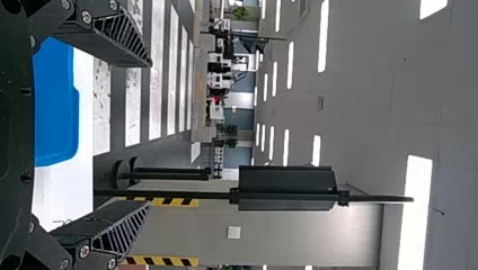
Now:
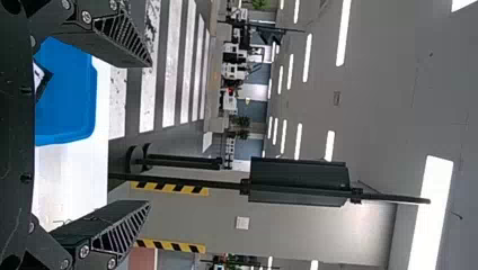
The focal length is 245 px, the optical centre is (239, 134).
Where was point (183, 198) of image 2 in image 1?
[172, 211]
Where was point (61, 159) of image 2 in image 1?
[44, 181]
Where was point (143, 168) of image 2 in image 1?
[131, 182]
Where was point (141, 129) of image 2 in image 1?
[127, 143]
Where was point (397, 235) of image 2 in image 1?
[385, 235]
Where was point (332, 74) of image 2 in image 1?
[314, 80]
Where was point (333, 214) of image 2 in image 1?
[322, 218]
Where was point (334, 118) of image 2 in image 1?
[319, 123]
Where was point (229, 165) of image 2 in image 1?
[219, 175]
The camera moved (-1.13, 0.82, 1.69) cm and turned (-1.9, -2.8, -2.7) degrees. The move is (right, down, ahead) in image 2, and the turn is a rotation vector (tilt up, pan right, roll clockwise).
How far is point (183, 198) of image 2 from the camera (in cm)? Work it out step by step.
In image 1: (172, 211)
Lens distortion: small
With the camera's turn undone = (172, 211) rotated by (1.9, 2.8, 2.7) degrees = (182, 198)
Parallax in x = 182 − 183 = -1 px, too small to triangulate
Depth ≈ 247.3 cm
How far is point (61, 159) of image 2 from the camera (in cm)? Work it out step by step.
In image 1: (44, 181)
Lens distortion: small
With the camera's turn undone = (44, 181) rotated by (1.9, 2.8, 2.7) degrees = (62, 163)
Parallax in y = 163 − 159 = 4 px, too small to triangulate
Depth ≈ 45.0 cm
